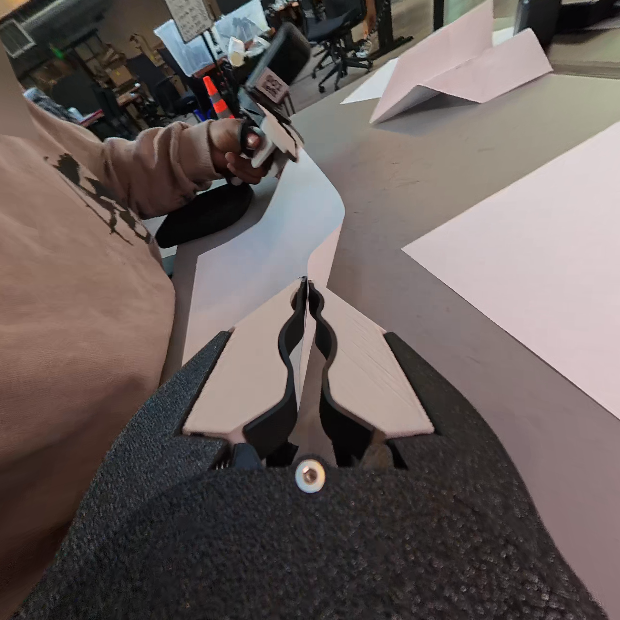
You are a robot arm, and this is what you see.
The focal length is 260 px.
Kindly provide the distance between the grey table located at (419, 188) and the orange cone located at (214, 97). Use metres. Answer in a sentence.
It's about 2.693 meters.

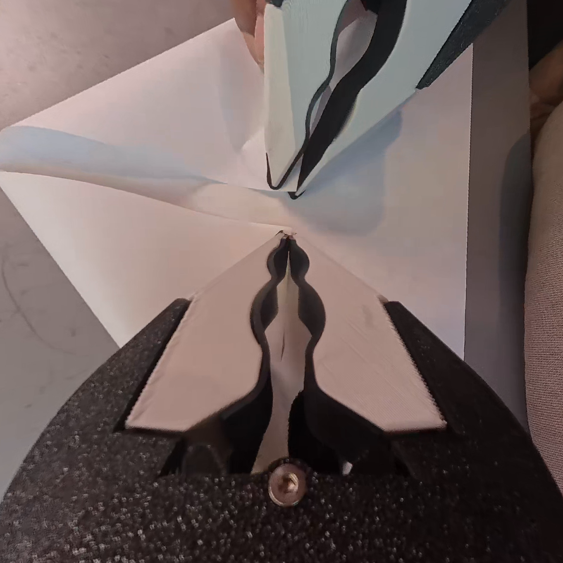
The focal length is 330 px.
Kindly provide the distance between the white paper sheet located at (103, 246) and the surface at (474, 51). Use metres. Answer in a sentence.
It's about 0.229 meters.

